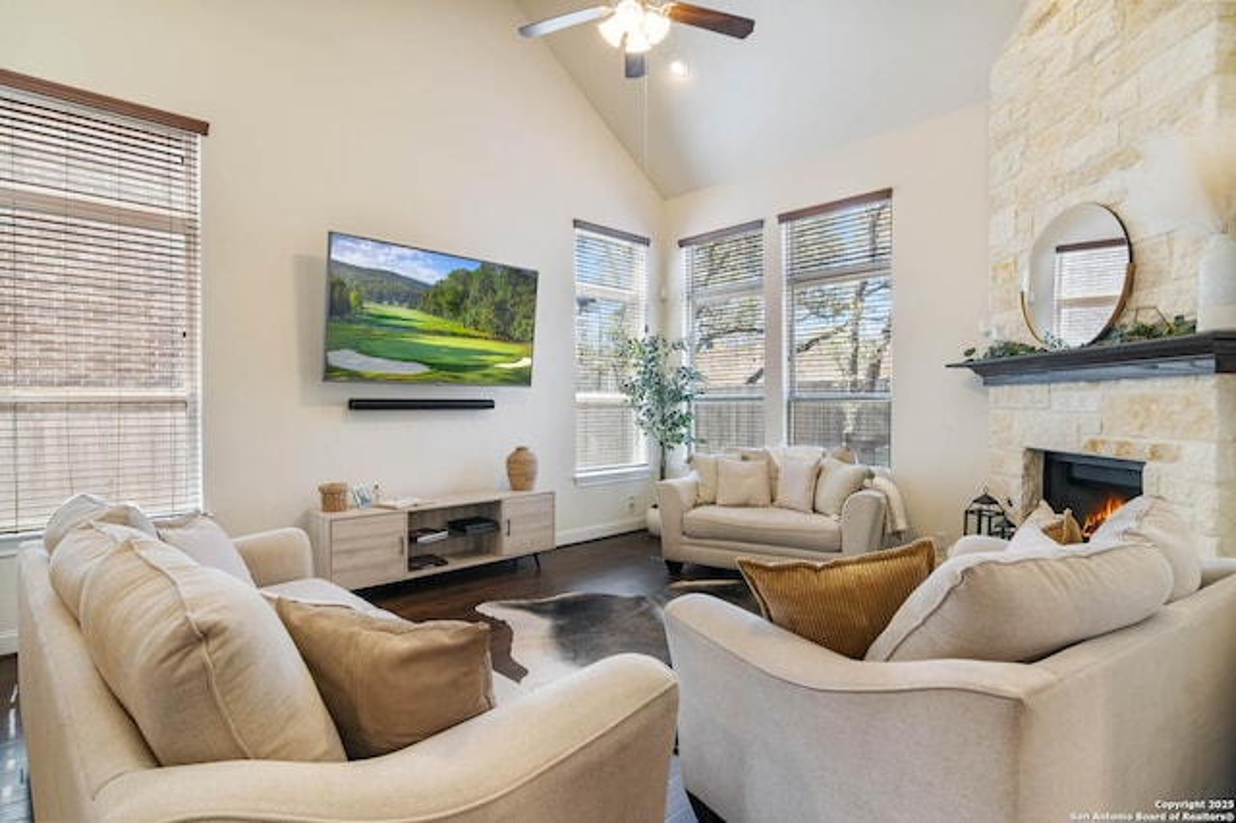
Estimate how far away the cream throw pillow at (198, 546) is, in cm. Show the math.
Edge pixels: (155, 520), (255, 583)
Real size ≈ 40.4 cm
Size in pixels = √((255 - 155)² + (583 - 520)²) = 118 px
Focal length ≈ 630 px
Depth = focal length · real size / size in pixels = 630 · 40.4 / 118 = 215.7 cm
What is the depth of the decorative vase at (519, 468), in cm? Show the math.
Edge pixels: (521, 445), (521, 491)
Real size ≈ 33.5 cm
Size in pixels = 491 - 445 = 46 px
Depth = focal length · real size / size in pixels = 630 · 33.5 / 46 = 458.8 cm
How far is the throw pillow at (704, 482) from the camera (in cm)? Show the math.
Edge pixels: (703, 453), (705, 504)
Real size ≈ 37.4 cm
Size in pixels = √((705 - 703)² + (504 - 453)²) = 51 px
Depth = focal length · real size / size in pixels = 630 · 37.4 / 51 = 462.0 cm
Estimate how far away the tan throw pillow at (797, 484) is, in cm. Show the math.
Edge pixels: (796, 456), (797, 510)
Real size ≈ 38.0 cm
Size in pixels = √((797 - 796)² + (510 - 456)²) = 54 px
Depth = focal length · real size / size in pixels = 630 · 38.0 / 54 = 443.3 cm
